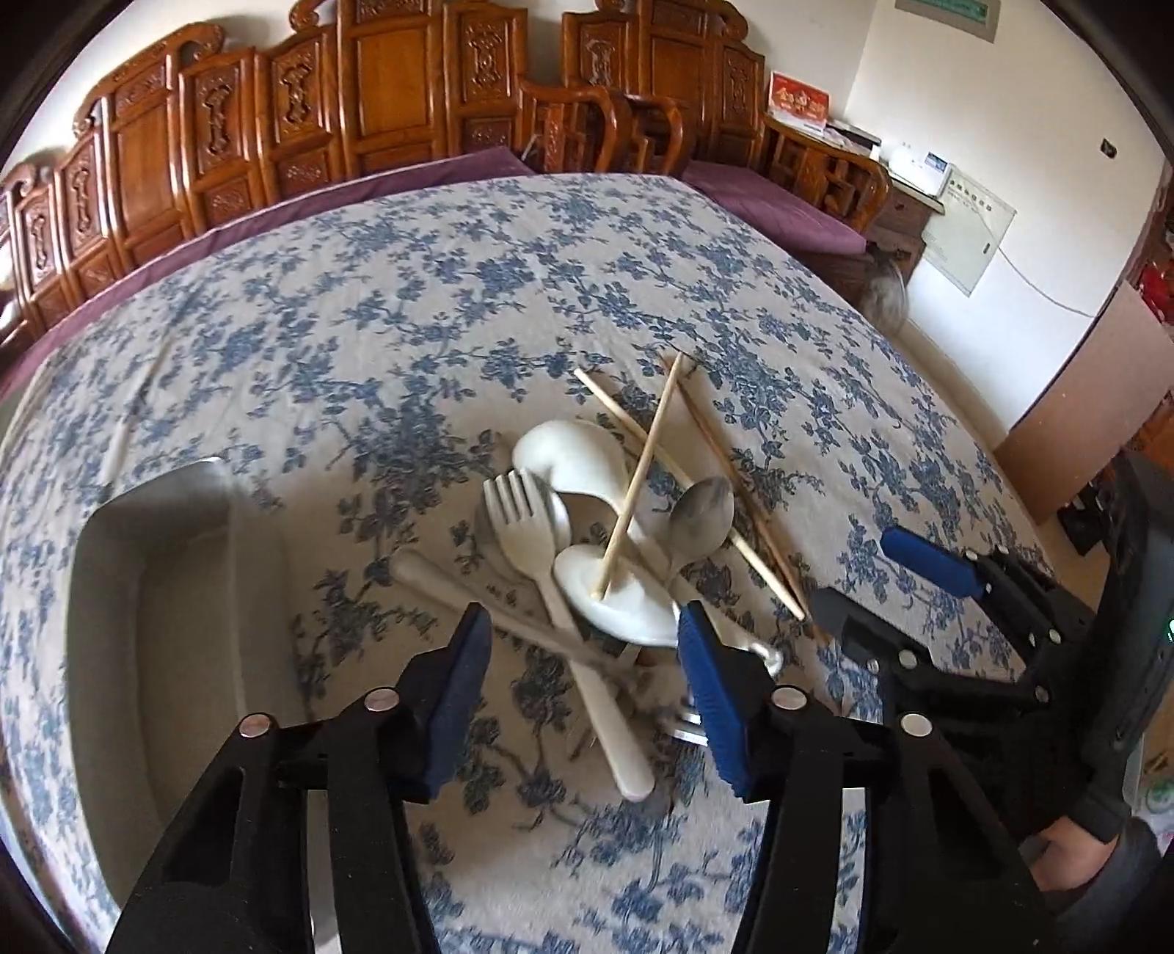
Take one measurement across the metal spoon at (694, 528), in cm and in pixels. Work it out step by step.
True span ≈ 3.0 cm
Edges: (668, 525), (729, 533)
Span in the image = √((729 − 668)² + (533 − 525)²) = 62 px
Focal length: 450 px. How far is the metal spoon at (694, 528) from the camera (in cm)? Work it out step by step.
Distance from the camera = focal length × true span / span in the image = 450 × 3.0 / 62 = 21.8 cm
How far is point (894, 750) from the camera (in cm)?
6.1
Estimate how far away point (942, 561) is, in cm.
16.1
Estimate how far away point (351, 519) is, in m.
0.205
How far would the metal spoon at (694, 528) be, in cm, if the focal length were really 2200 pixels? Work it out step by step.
Distance from the camera = focal length × true span / span in the image = 2200 × 3.0 / 62 = 106.5 cm
